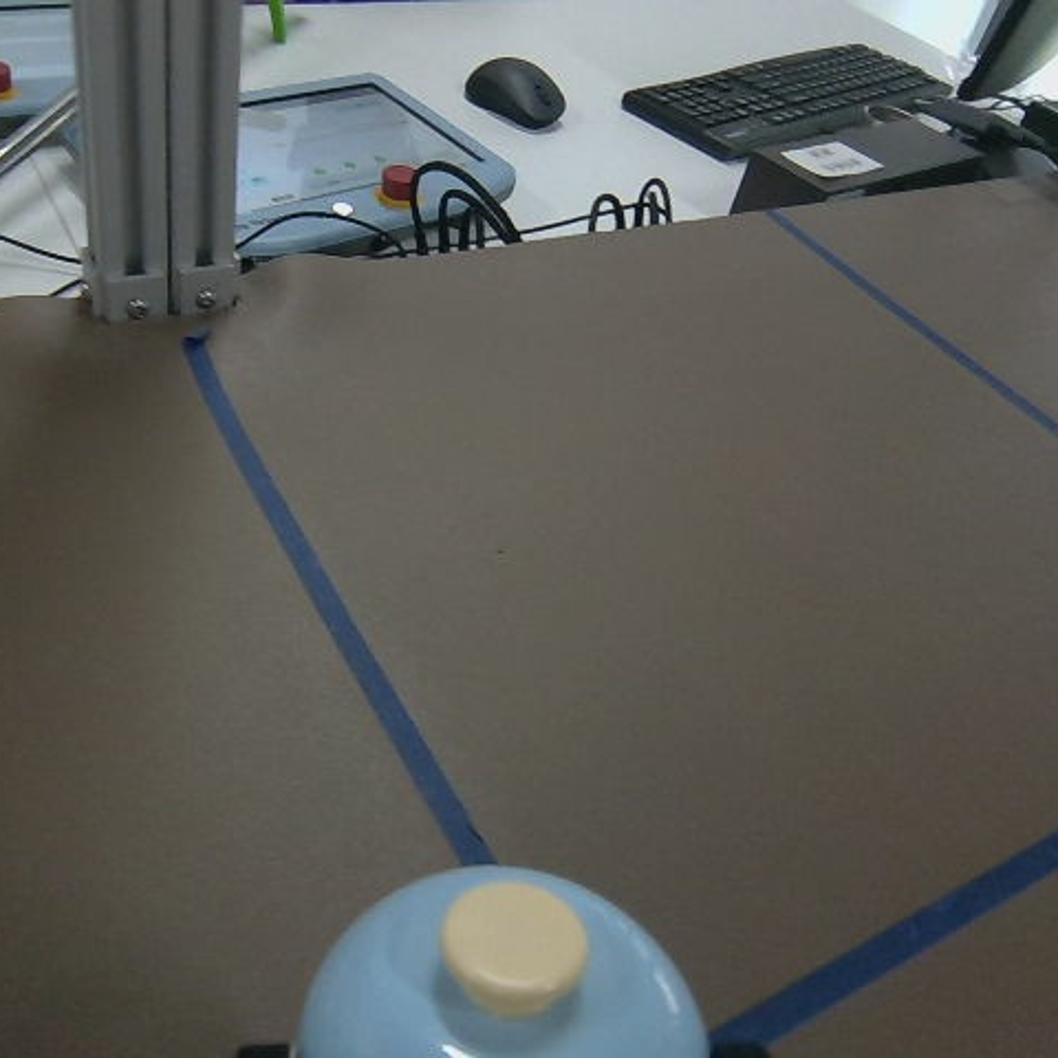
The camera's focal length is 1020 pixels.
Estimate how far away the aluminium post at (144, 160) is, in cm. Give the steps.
Physical size ~ 5.7 cm
Opposite edges: (82, 160), (234, 160)
Apparent size = 234 - 82 = 152 px
Distance = focal length * physical size / apparent size = 1020 * 5.7 / 152 = 38.2 cm
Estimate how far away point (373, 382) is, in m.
0.389
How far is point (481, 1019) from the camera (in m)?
0.143
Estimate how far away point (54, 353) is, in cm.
37.4
